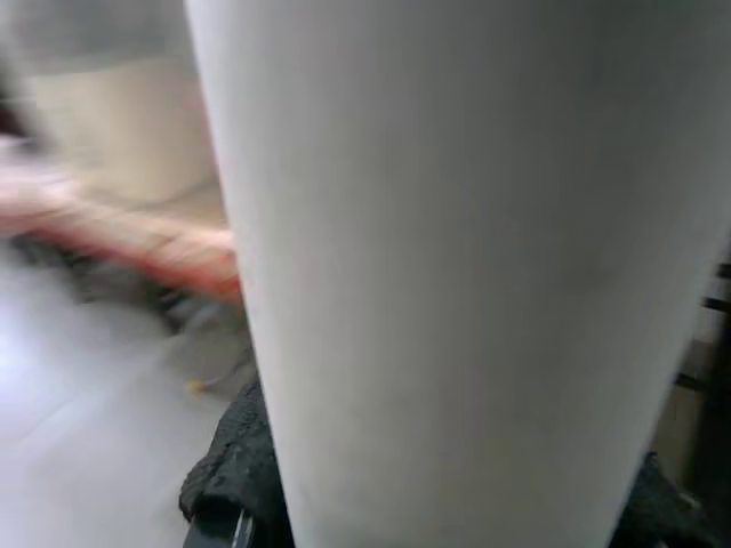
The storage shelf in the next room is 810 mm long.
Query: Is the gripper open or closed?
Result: It looks open, with its dark jaws spread apart on either side of the large pale object.
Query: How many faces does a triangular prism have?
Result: Five faces
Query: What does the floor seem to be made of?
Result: Smooth concrete or tile
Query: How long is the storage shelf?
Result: 810 mm
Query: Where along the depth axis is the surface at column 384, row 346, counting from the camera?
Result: 103 mm
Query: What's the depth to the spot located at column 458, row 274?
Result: 102 mm
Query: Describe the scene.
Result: A large, smooth, pale grey object that narrows toward the bottom fills most of the view, with dark, textured gripper parts on either side of it. Behind it on the left is a blurry surface with a reddish-orange edge, holding a beige, rounded object. Below that is a light grey floor with some dark, indistinct things on it.
